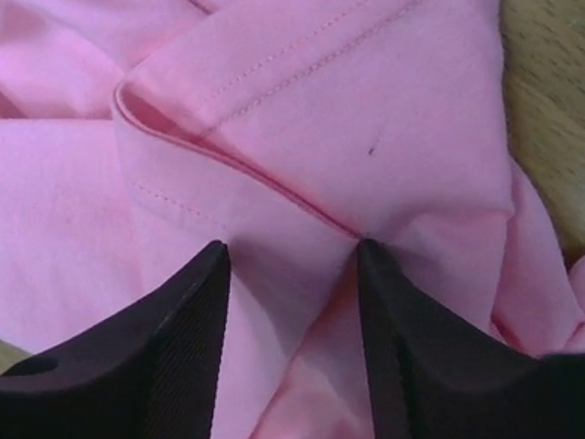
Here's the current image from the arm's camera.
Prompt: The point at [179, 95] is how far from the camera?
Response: Approximately 0.146 m.

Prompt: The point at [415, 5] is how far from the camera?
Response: Approximately 0.121 m.

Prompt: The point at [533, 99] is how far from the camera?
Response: Approximately 0.128 m.

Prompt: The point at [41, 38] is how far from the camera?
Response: Approximately 0.165 m.

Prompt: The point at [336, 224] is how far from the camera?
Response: Approximately 0.144 m.

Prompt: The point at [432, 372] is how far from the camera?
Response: Approximately 0.071 m.

